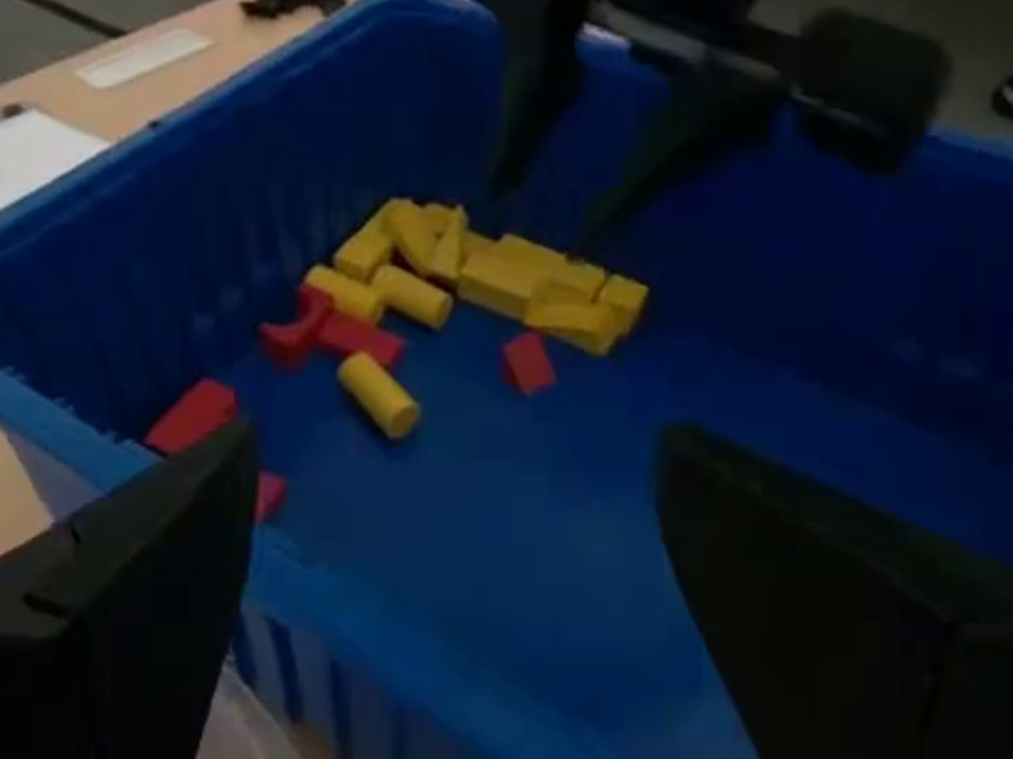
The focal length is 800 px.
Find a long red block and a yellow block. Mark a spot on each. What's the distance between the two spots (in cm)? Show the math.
Long red block: pixel (346, 338), depth ~ 59.1 cm
Yellow block: pixel (368, 380), depth ~ 55.3 cm
Gap in the image plane ~ 3.3 cm
Depth gap = 59.1 - 55.3 = 3.8 cm
Distance = sqrt(gap in the image plane**2 + depth gap**2) = sqrt(3.3**2 + 3.8**2) = 5.0 cm
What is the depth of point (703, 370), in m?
0.58
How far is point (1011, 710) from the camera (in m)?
0.05
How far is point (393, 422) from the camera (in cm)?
53.8
